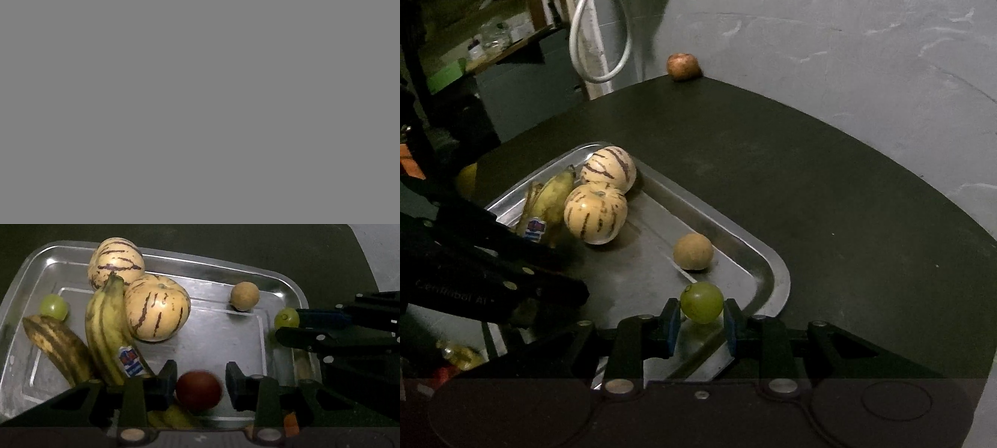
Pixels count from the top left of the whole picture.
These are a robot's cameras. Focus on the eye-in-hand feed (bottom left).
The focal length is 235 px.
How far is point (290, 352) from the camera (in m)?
0.210
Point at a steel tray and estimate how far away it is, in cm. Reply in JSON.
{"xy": [217, 269], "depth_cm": 23.0}
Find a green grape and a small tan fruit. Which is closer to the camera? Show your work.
Green grape: at (53, 307), depth: about 16.4 cm
Small tan fruit: at (245, 296), depth: about 20.7 cm
Comparison: 16.4 < 20.7
Answer: green grape
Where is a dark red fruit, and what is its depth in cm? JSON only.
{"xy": [198, 389], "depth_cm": 13.2}
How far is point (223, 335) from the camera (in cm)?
20.7
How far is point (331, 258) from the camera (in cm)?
31.4
